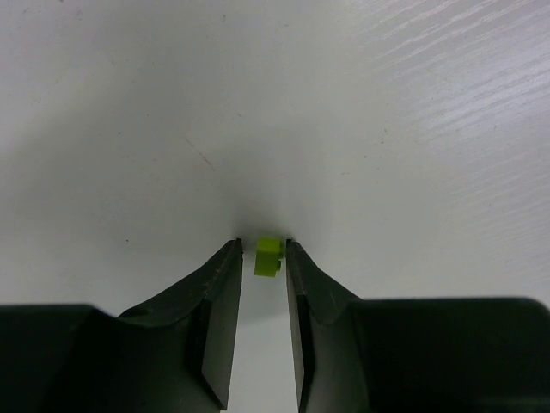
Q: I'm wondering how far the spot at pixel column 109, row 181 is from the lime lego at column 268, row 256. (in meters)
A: 0.071 m
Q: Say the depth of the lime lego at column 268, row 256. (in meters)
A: It's about 0.144 m away.
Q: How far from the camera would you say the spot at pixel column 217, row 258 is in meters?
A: 0.120 m.
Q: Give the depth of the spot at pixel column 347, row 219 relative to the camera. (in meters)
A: Around 0.138 m.
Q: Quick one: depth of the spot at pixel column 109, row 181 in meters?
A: 0.133 m or so.
